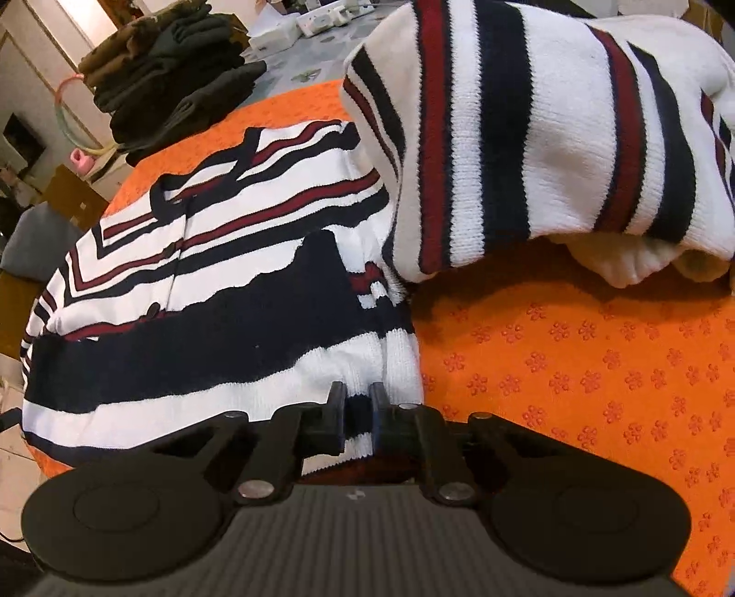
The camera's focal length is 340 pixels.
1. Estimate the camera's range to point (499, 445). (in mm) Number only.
70
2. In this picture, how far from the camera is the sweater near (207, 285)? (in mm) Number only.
261
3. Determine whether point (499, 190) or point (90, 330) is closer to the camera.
point (499, 190)
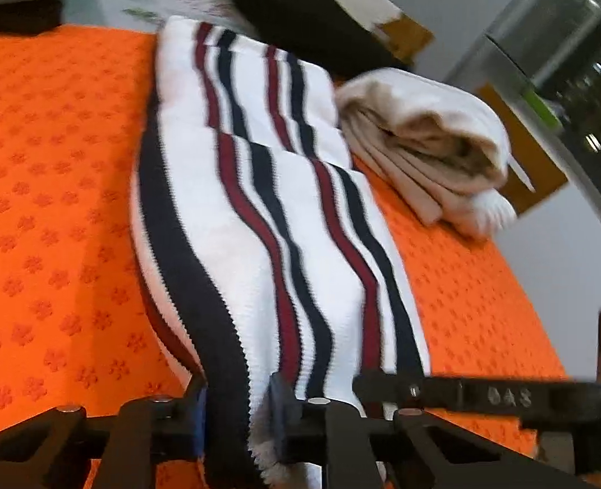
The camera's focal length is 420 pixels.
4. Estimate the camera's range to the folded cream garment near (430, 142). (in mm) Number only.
455
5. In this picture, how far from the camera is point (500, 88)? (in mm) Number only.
1451
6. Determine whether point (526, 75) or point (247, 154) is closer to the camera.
point (247, 154)
